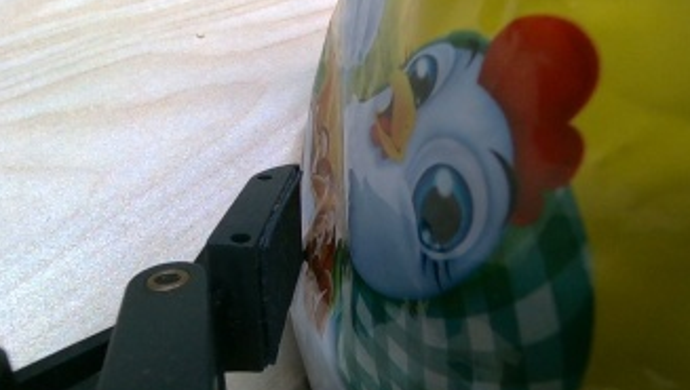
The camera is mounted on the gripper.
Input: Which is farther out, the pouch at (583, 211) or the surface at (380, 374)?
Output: the surface at (380, 374)
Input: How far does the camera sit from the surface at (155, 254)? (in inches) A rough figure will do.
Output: 5 in
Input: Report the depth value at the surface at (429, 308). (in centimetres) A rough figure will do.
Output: 6 cm
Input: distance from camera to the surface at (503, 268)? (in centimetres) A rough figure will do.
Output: 5 cm
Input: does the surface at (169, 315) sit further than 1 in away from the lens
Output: yes
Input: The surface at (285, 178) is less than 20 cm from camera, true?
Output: yes
